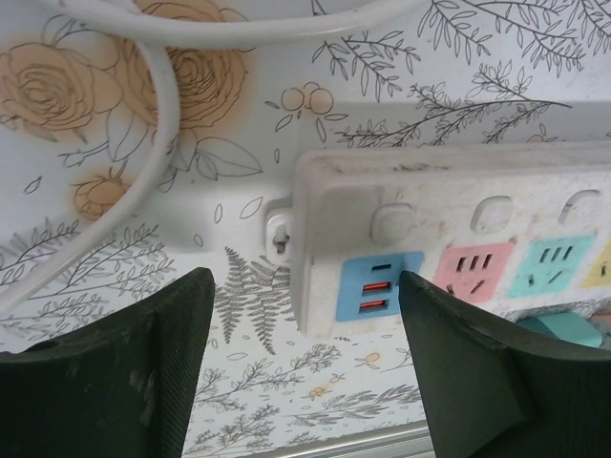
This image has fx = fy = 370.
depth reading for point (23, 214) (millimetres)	135
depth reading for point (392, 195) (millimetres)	128
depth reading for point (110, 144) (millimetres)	128
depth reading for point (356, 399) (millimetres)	252
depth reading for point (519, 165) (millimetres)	139
